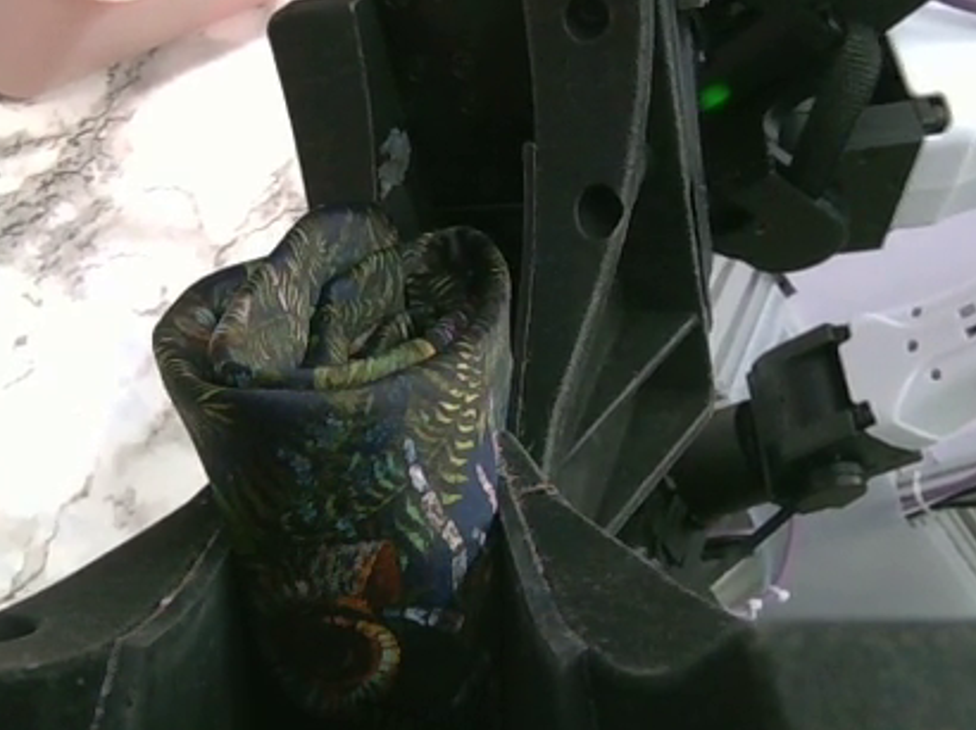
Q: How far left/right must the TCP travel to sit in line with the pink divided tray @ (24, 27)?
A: Left: 13.7 cm
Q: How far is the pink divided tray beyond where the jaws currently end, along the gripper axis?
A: 21.6 cm
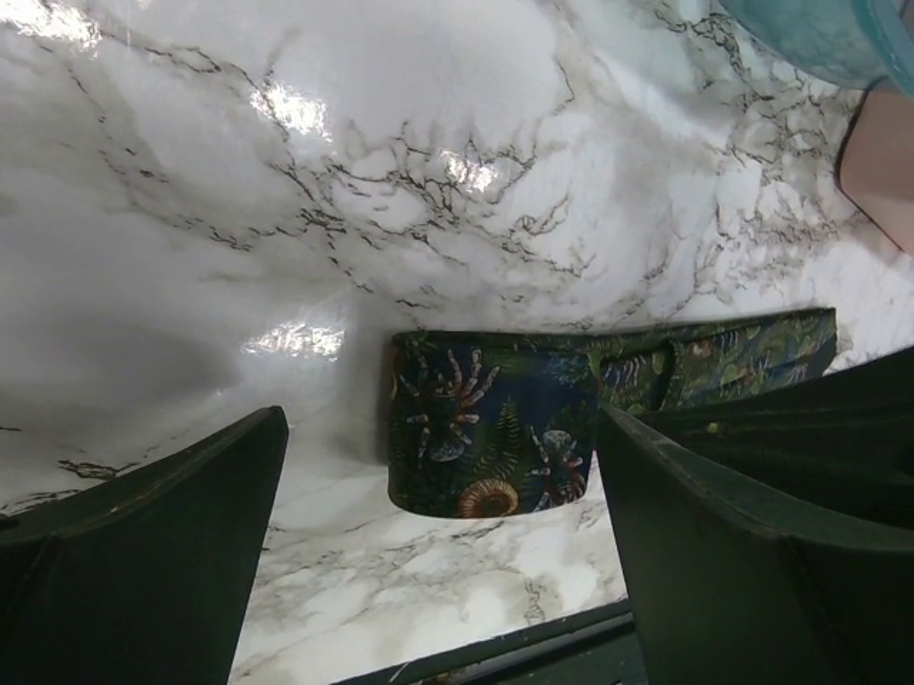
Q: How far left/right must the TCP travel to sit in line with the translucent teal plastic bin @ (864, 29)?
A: Right: 11.8 cm
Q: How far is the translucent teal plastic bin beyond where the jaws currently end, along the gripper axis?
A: 8.5 cm
